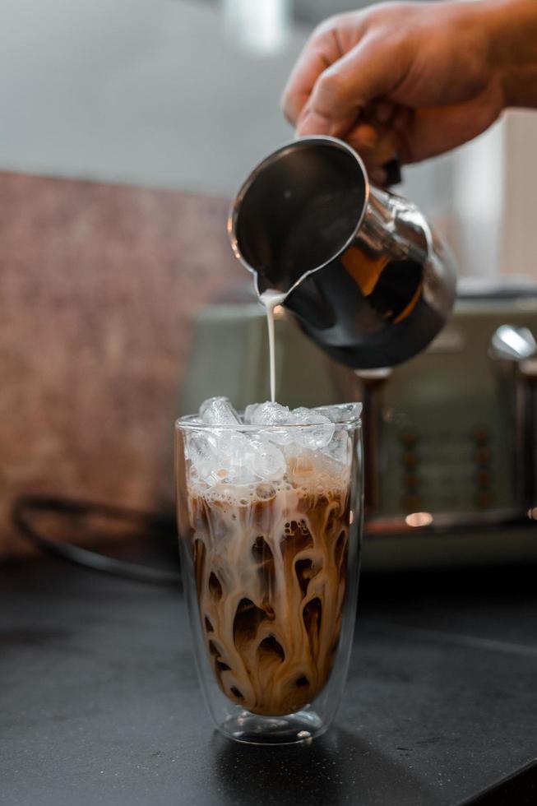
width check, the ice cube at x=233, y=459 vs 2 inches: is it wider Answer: No
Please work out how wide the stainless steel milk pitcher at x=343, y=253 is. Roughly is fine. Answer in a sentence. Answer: Measured across, the stainless steel milk pitcher at x=343, y=253 comes to 3 inches.
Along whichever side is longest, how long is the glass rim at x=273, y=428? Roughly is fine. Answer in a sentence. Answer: The real-world length of the glass rim at x=273, y=428 comes to approximately 3 inches.
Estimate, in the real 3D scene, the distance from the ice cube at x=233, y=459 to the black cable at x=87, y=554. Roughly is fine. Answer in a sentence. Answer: The 3D distance between the ice cube at x=233, y=459 and the black cable at x=87, y=554 comes to 13 inches.
